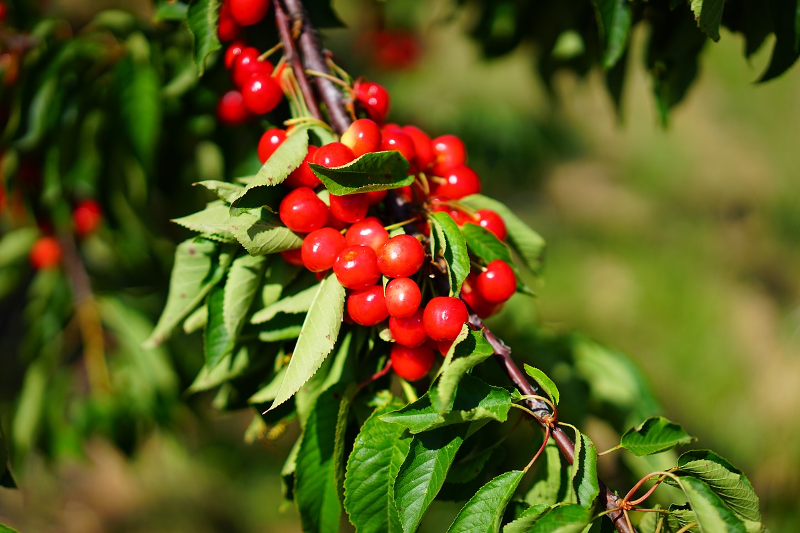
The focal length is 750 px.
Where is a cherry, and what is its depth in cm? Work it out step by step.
Pixel: (303, 210)
Opposite edges: (280, 203), (327, 219)
Size in the image = sqrt((327 - 280)^2 + (219 - 203)^2) = 50 px
Real size ≈ 2.2 cm
Depth = focal length * real size / size in the image = 750 * 2.2 / 50 = 33.0 cm
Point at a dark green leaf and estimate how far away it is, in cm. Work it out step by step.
Pixel: (365, 174)
Opposite edges: (317, 177), (407, 169)
Size in the image = sqrt((407 - 317)^2 + (177 - 169)^2) = 90 px
Real size ≈ 3.9 cm
Depth = focal length * real size / size in the image = 750 * 3.9 / 90 = 32.5 cm
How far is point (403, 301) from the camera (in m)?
0.318
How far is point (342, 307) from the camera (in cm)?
33.5
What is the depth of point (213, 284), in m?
0.374
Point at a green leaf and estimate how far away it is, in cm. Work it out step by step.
Pixel: (314, 338)
Opposite edges: (270, 410), (339, 282)
Size in the image = sqrt((339 - 270)^2 + (410 - 282)^2) = 145 px
Real size ≈ 6.4 cm
Depth = focal length * real size / size in the image = 750 * 6.4 / 145 = 33.1 cm
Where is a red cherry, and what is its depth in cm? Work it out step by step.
Pixel: (400, 257)
Opposite edges: (379, 268), (422, 245)
Size in the image = sqrt((422 - 379)^2 + (268 - 245)^2) = 49 px
Real size ≈ 2.1 cm
Depth = focal length * real size / size in the image = 750 * 2.1 / 49 = 32.1 cm
